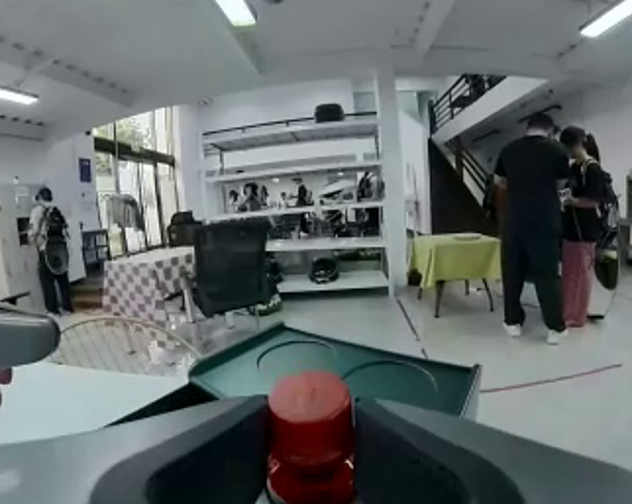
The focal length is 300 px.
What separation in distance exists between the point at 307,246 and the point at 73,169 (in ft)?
14.860

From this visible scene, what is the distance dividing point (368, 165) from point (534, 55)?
9.221ft

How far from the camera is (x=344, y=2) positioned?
226.3 centimetres

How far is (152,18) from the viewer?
2068 mm

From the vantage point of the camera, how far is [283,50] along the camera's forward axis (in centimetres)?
308.4

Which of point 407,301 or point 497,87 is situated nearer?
point 407,301

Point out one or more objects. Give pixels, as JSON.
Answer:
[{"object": "staircase", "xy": [462, 104]}]

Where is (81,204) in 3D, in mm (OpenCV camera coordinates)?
(-4185, -859, 4446)

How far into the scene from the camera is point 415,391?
0.735 ft

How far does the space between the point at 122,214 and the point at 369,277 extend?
15.701 feet

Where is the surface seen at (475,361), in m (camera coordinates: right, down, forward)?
(1.019, 0.696, 1.682)

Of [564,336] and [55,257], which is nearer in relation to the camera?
[564,336]

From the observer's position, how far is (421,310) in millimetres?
2637

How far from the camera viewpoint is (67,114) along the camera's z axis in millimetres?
3522

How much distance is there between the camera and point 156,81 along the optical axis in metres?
3.319

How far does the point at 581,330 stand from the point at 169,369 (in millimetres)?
3104

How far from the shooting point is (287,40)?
2.883 meters

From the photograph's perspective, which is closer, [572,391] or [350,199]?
[572,391]
